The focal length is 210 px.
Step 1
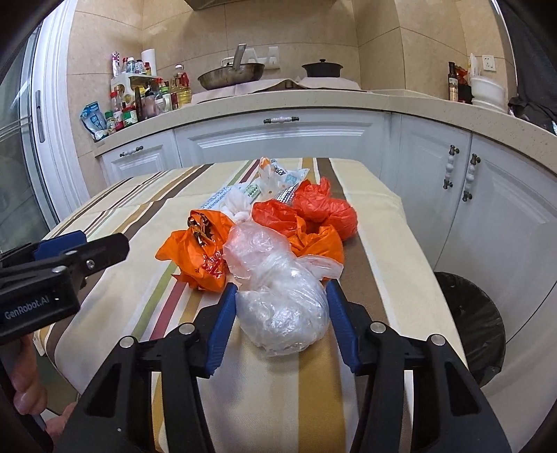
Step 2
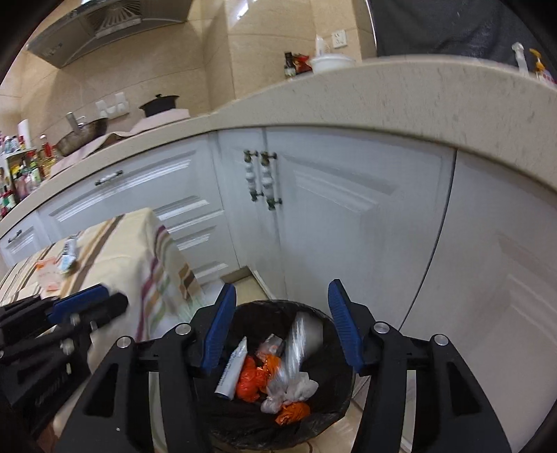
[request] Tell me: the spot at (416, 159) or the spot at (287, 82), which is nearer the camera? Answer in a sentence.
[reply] Depth-wise, of the spot at (416, 159) and the spot at (287, 82), the nearer is the spot at (416, 159).
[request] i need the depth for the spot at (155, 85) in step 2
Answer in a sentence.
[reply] The spot at (155, 85) in step 2 sits 83 cm from the camera.
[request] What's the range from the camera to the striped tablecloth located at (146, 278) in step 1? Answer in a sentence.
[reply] In camera coordinates, the striped tablecloth located at (146, 278) in step 1 has a depth of 17 cm.
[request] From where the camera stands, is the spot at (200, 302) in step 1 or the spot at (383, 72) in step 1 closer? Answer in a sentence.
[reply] Measured from the camera, the closer of the spot at (200, 302) in step 1 and the spot at (383, 72) in step 1 is the spot at (200, 302) in step 1.
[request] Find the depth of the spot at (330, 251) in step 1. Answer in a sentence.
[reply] The photo places the spot at (330, 251) in step 1 at a depth of 15 cm.
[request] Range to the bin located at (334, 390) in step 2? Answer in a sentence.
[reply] From the look of it, the bin located at (334, 390) in step 2 is 24 cm from the camera.
